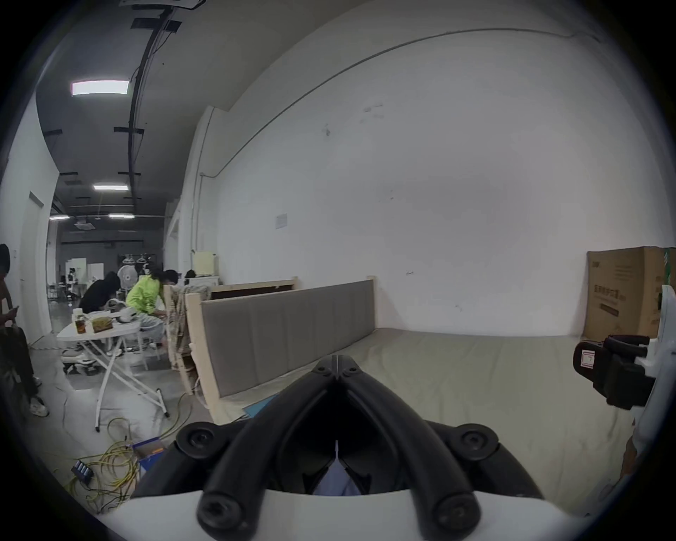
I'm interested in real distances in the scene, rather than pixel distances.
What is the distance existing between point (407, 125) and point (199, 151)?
15.729 feet

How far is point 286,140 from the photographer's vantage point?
7.025 ft

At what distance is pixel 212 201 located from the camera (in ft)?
12.415

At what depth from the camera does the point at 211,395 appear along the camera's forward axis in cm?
52.5

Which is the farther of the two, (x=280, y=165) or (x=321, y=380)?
(x=280, y=165)

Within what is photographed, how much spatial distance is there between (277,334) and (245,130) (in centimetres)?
394.6

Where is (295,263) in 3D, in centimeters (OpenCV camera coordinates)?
(-44.1, -8.2, 202.9)

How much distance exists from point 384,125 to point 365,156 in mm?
327

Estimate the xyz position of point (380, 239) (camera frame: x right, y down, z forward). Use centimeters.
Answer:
(30.7, -23.5, 144.4)

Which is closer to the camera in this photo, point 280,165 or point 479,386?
point 479,386

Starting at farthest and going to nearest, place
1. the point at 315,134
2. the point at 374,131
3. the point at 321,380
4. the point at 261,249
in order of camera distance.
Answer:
the point at 261,249, the point at 315,134, the point at 374,131, the point at 321,380

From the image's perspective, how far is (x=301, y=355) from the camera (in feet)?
2.792

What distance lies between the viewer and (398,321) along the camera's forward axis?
1.366 metres

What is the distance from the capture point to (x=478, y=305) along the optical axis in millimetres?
1029

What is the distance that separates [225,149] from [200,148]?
0.765 metres

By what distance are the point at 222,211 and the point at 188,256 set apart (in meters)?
1.229

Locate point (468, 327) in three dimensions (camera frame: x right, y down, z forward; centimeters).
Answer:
(82.0, 35.8, 106.5)

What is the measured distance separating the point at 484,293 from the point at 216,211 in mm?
4702

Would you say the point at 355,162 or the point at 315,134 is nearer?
the point at 355,162

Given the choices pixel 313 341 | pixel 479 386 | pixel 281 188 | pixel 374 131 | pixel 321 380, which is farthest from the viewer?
pixel 281 188

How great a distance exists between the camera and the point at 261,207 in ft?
8.067

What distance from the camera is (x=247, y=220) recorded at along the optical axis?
8.891 ft

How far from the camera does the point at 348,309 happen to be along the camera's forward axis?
1150mm
